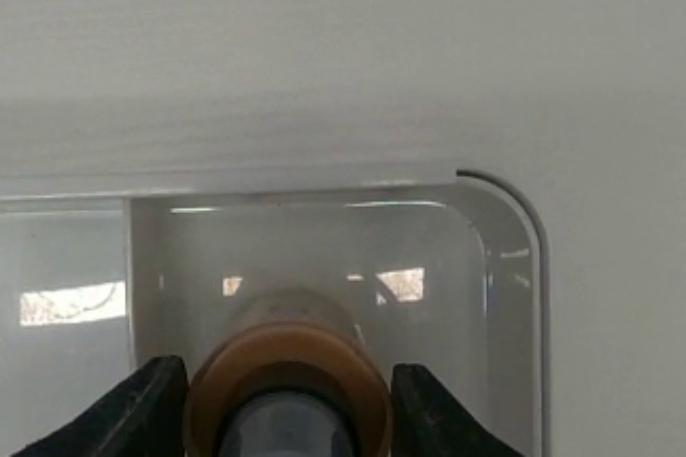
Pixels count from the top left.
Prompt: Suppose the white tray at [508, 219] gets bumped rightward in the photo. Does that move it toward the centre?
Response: no

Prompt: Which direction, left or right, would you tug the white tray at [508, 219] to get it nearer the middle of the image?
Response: left

